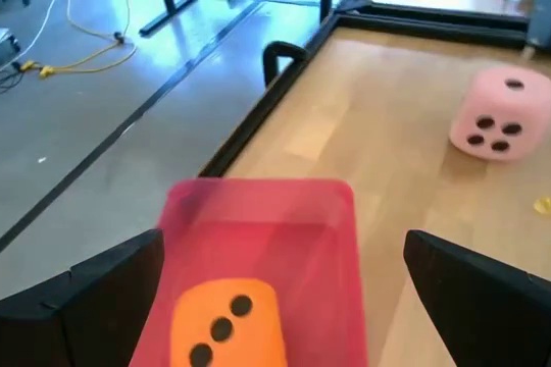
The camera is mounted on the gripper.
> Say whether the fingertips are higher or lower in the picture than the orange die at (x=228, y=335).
higher
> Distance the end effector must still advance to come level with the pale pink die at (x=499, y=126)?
~28.2 cm
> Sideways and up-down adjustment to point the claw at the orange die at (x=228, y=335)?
2.6 cm left, 12.2 cm down
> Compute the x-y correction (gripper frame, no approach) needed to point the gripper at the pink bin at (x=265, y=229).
0.8 cm right, 12.7 cm down
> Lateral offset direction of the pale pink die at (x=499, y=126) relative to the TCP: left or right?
right
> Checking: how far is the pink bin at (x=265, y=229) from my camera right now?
~39.3 cm
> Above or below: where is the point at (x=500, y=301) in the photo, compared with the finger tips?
below
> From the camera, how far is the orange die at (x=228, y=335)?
~23.1 cm
